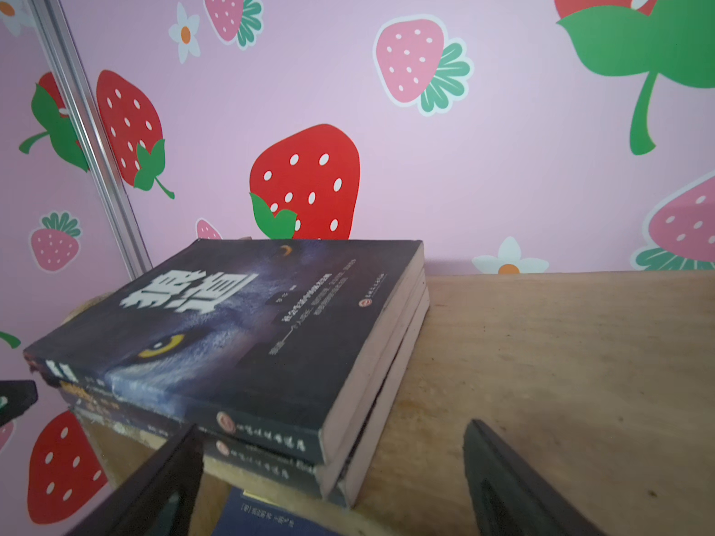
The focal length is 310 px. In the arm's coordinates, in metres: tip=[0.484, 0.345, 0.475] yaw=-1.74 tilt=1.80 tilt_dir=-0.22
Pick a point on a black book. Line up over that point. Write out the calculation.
Black book: pixel (239, 342)
Where the gripper would land: (335, 443)
Error right in the picture ~ -0.037 m
Error up in the picture ~ 0.040 m
Picture right, in the arm's axes = (cos(yaw), sin(yaw)) = (cos(-1.74), sin(-1.74)) = (-0.168, -0.986)
Picture up, in the arm's axes = (-sin(yaw), cos(yaw)) = (0.986, -0.168)
Move = error right * picture right + error up * picture up = -0.037 * (-0.168, -0.986) + 0.040 * (0.986, -0.168) = (0.046, 0.030) m
Goal = tip + move = (0.484, 0.345) + (0.046, 0.030) = (0.530, 0.375) m
Distance to move = sqrt(0.046**2 + 0.030**2) = 0.055 m
Lined up before moving (within 0.02 m)? 0.055 >= 0.02, so no
